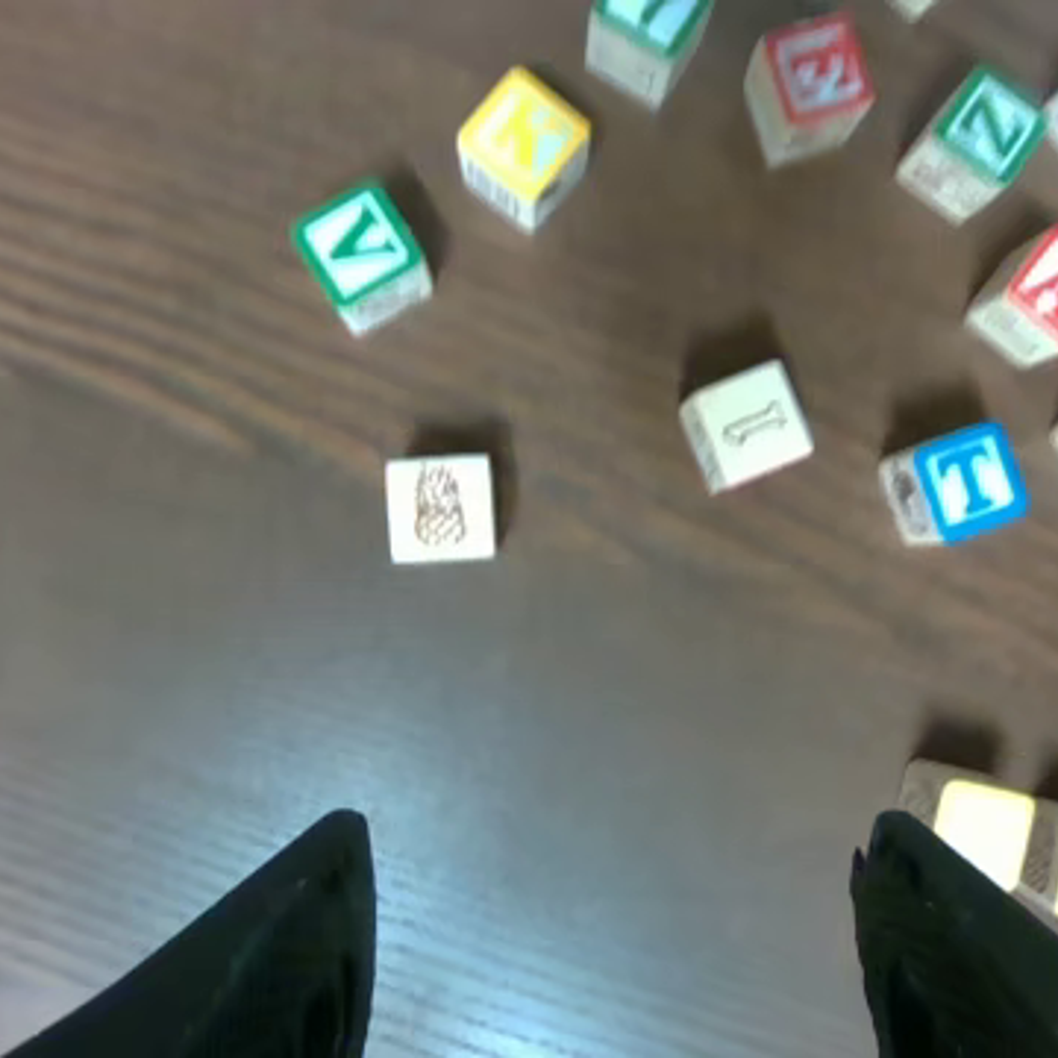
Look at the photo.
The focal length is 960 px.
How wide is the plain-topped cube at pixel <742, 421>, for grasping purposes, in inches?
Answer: 1.4 in
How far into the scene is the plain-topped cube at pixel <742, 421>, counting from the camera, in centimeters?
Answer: 29.0 cm
